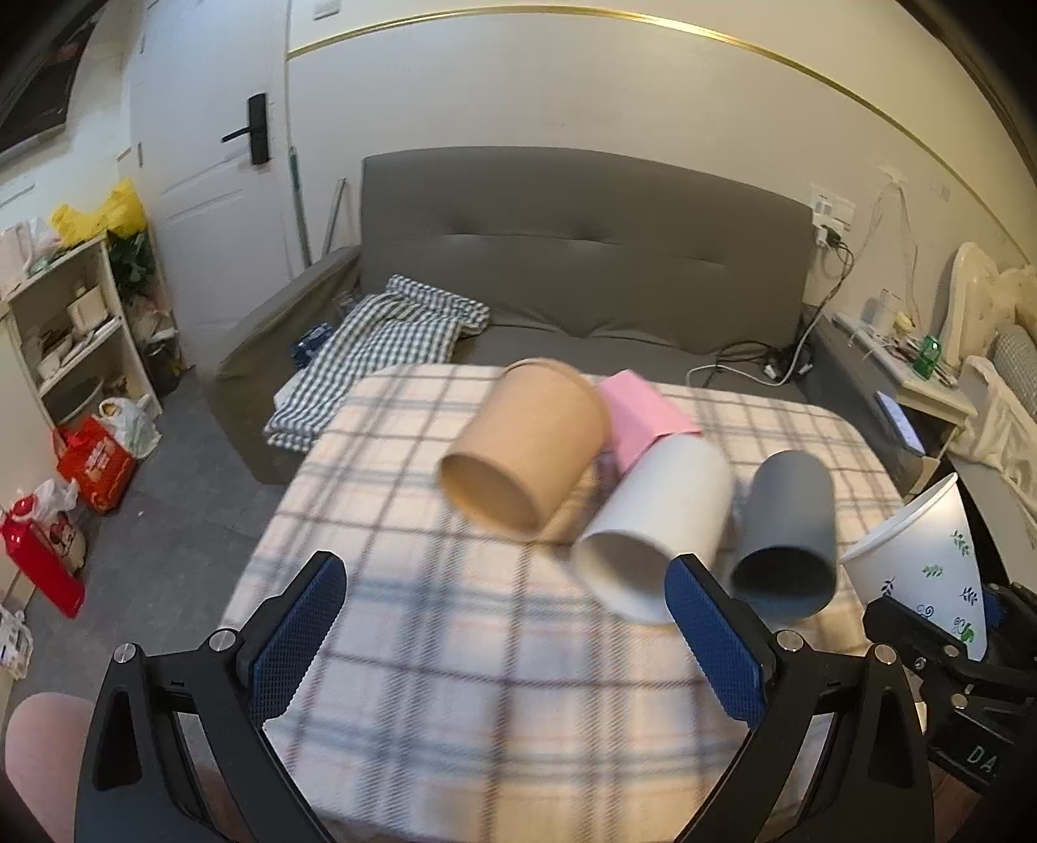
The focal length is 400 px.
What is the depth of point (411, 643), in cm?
19.3
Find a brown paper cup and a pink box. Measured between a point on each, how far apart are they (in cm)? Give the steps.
Brown paper cup: at (512, 466), depth: about 20.1 cm
Pink box: at (642, 417), depth: about 25.6 cm
Difference in the image plane: about 9.3 cm
Depth difference = 25.6 - 20.1 = 5.5 cm
Straight-line distance = sqrt(difference in the image plane^2 + depth difference^2) = sqrt(9.3^2 + 5.5^2) = 10.8 cm
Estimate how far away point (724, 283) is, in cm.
78.2
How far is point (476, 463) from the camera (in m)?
0.235
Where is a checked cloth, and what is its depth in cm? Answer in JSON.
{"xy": [412, 323], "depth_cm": 77.4}
